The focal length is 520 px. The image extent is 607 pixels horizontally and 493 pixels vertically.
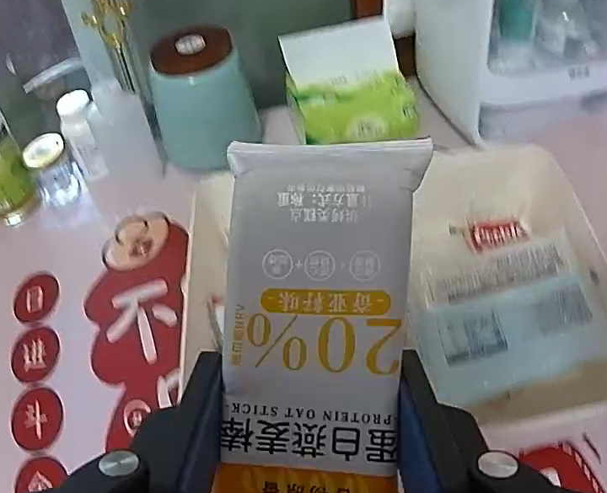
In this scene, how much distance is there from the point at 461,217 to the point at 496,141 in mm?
129

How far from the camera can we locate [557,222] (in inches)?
15.80

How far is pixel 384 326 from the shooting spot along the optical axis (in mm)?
102

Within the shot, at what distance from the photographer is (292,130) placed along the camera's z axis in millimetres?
583

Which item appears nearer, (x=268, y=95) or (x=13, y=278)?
(x=13, y=278)

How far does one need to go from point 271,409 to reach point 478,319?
26.3 centimetres

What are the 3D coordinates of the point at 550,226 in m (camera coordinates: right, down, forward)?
(0.213, -0.017, 0.413)

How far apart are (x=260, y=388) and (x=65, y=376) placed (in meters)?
0.371

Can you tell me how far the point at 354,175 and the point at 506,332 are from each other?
0.831ft

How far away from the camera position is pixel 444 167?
1.388ft

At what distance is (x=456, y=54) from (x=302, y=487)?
47.8cm

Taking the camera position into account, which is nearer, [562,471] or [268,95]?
[562,471]

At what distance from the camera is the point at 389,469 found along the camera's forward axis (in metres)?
0.096

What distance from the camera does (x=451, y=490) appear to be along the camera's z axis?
7.3 cm

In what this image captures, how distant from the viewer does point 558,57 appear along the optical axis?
0.456 m

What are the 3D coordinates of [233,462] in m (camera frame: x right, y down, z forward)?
(-0.014, 0.044, 0.100)

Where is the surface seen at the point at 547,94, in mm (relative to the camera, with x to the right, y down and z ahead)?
(248, -153, 470)

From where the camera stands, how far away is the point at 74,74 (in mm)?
531

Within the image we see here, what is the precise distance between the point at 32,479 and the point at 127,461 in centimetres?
36.3

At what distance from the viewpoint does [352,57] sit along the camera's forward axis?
52.6 centimetres

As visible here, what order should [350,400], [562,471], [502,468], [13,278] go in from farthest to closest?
[13,278] > [562,471] > [350,400] > [502,468]

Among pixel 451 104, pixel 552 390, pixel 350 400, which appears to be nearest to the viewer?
pixel 350 400

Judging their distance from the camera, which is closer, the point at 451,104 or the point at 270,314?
the point at 270,314
